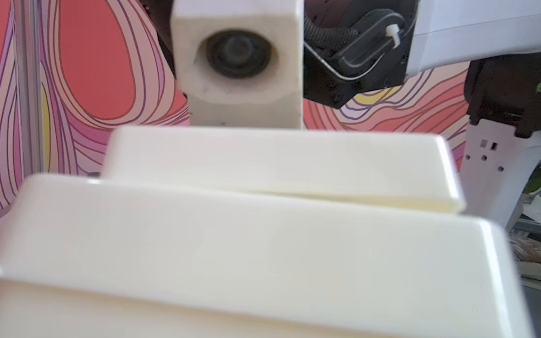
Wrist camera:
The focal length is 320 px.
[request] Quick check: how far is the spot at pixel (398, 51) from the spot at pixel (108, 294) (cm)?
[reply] Close to 24.8 cm.
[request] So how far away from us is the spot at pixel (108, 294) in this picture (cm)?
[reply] Maybe 4.3 cm.
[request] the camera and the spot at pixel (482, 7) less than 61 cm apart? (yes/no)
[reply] yes
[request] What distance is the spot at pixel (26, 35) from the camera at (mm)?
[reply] About 579 mm from the camera.
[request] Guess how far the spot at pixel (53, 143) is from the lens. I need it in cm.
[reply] It's 66.5 cm away.
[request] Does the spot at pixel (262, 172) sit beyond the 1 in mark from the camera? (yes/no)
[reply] yes
